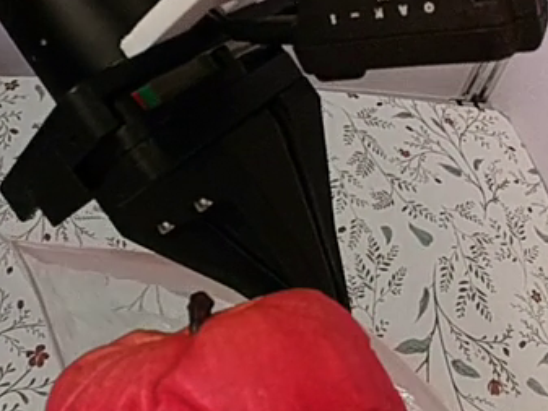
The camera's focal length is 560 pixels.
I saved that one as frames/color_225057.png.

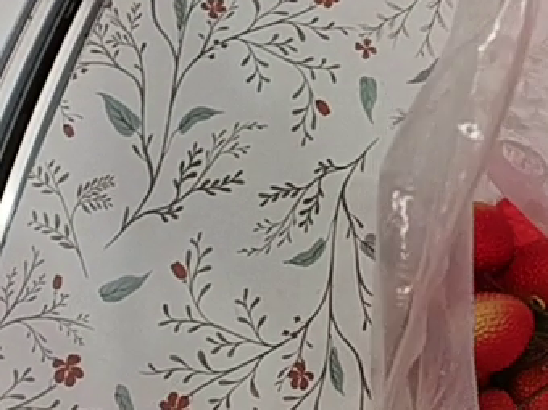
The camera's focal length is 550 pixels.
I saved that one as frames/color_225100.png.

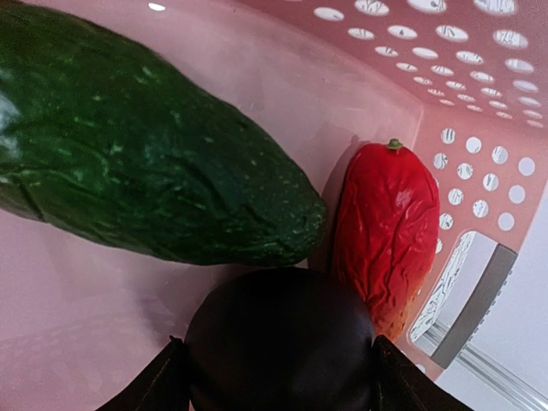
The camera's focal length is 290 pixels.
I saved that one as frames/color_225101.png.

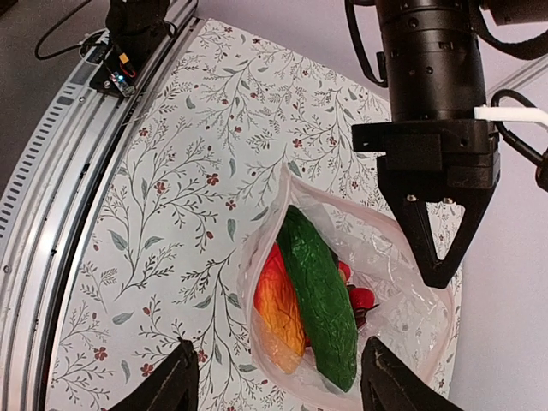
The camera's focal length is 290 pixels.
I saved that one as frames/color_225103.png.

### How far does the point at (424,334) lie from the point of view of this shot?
459 mm.

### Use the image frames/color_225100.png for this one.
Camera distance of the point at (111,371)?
290 mm.

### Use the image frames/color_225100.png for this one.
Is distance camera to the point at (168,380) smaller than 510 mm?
Yes.

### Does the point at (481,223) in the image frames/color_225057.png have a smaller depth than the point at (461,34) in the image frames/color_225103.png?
No.

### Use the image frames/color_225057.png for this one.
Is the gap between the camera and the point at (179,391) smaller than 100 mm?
Yes.

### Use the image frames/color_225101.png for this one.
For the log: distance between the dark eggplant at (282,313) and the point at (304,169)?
57 mm.

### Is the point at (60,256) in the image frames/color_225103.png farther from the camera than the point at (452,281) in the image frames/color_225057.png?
No.

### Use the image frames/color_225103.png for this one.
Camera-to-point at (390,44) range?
127 mm.

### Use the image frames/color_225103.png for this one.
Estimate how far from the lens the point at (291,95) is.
523 mm.

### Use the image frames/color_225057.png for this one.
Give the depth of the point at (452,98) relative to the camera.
790 mm.

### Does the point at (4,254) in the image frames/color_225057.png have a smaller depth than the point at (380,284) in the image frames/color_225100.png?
No.

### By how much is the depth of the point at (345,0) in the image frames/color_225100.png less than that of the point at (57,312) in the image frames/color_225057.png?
72 mm.

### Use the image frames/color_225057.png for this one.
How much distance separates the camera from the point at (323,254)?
166 mm.

